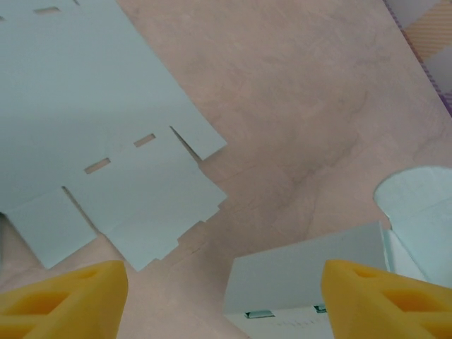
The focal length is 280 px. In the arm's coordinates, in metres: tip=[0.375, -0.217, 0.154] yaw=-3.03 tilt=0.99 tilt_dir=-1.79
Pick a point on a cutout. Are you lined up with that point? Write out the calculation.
Cutout: at (92, 169)
Spot straight below the gripper: (142, 291)
Gap right in the image ≈ -0.050 m
Gap up in the image ≈ 0.086 m
Image right, in the arm's axes = (cos(yaw), sin(yaw)) = (cos(-3.03), sin(-3.03)) = (-0.994, -0.111)
Image up, in the arm's axes = (-sin(yaw), cos(yaw)) = (0.111, -0.994)
Move = gap right × image right + gap up × image up = -0.050 × (-0.994, -0.111) + 0.086 × (0.111, -0.994) = (0.059, -0.080) m
Goal = tip + move = (0.375, -0.217) + (0.059, -0.080) = (0.434, -0.297) m
Length of the move = √(0.059² + (-0.080)²) = 0.099 m
Lined up (within 0.02 m)? 0.099 ≥ 0.02, so no
